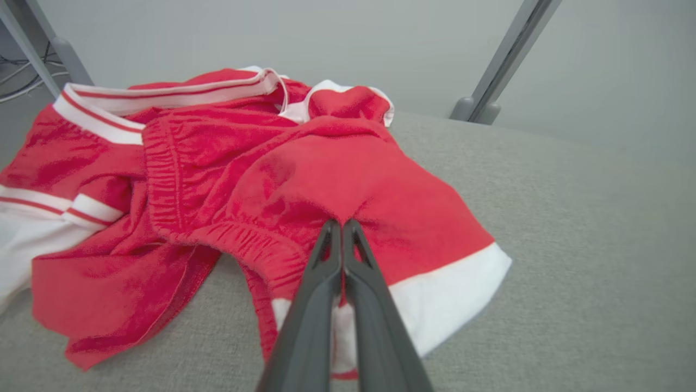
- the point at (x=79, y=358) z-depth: 13 centimeters.
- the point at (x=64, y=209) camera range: 16 centimeters.
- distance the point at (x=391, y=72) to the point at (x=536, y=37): 31 centimeters.
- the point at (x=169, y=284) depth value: 16 centimeters.
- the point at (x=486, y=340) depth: 17 centimeters.
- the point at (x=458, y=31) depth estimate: 54 centimeters.
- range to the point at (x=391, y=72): 61 centimeters.
